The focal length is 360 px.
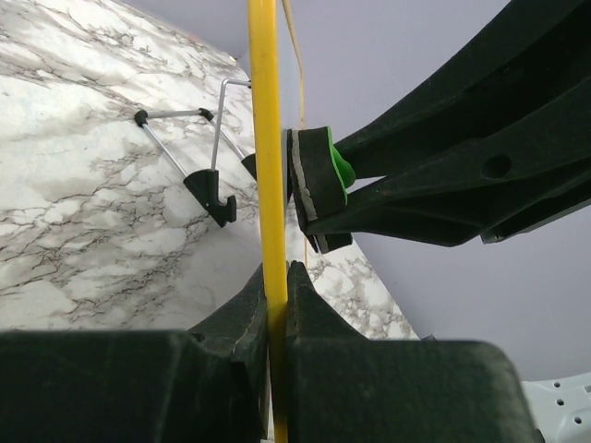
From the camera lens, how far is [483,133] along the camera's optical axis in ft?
0.518

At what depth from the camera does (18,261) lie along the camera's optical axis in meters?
0.241

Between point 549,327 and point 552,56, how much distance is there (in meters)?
0.645

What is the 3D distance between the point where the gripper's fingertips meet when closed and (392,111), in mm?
81

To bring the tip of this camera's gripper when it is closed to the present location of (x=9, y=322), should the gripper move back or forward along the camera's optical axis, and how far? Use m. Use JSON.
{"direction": "forward", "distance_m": 0.069}

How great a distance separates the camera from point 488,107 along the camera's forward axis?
0.147 metres

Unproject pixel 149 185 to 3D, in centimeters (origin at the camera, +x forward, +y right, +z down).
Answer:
(37.7, -15.6, -4.2)

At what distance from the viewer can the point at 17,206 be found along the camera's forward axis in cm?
26.1

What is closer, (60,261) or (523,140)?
(523,140)

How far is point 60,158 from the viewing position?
31.2 cm

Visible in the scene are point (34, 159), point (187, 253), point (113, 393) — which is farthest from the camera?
point (187, 253)

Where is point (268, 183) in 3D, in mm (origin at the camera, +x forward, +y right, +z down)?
(91, -7, -11)

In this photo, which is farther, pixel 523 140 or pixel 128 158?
pixel 128 158

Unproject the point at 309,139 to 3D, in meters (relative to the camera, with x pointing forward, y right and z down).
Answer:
(0.143, 0.005, -0.034)

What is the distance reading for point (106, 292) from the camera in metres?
0.275

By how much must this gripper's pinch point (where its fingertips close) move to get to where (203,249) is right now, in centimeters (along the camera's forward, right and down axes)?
(23.4, -9.4, 0.6)

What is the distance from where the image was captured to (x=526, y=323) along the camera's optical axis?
2.075ft

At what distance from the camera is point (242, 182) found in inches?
20.64

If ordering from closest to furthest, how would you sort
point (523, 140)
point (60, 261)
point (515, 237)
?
point (523, 140), point (60, 261), point (515, 237)

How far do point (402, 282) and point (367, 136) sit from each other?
2.025 feet

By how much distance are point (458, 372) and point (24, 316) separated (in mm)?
272

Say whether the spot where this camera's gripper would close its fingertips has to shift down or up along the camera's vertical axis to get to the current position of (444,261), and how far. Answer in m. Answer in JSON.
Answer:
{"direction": "down", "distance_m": 0.049}

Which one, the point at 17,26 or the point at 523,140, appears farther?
the point at 17,26

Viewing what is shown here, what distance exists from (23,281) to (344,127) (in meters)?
0.630

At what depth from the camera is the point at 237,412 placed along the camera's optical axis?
0.203 ft

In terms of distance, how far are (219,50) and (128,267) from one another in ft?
2.101

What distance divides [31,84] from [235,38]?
545 millimetres
